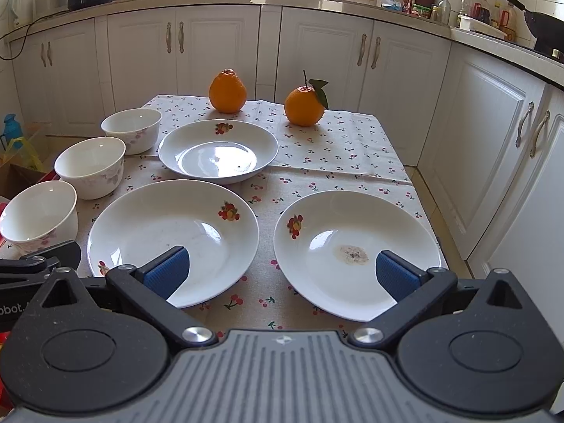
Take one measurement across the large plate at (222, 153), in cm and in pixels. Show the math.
True span ≈ 17.8 cm
Opposite edges: (158, 149), (276, 155)
Span in pixels = √((276 - 158)² + (155 - 149)²) = 118 px
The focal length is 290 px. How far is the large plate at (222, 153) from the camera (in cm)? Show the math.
Depth = focal length · true span / span in pixels = 290 · 17.8 / 118 = 43.7 cm
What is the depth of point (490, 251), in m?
0.747
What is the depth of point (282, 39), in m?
1.099
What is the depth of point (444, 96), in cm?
112.3
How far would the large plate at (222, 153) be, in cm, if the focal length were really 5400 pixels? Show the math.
Depth = focal length · true span / span in pixels = 5400 · 17.8 / 118 = 814.6 cm
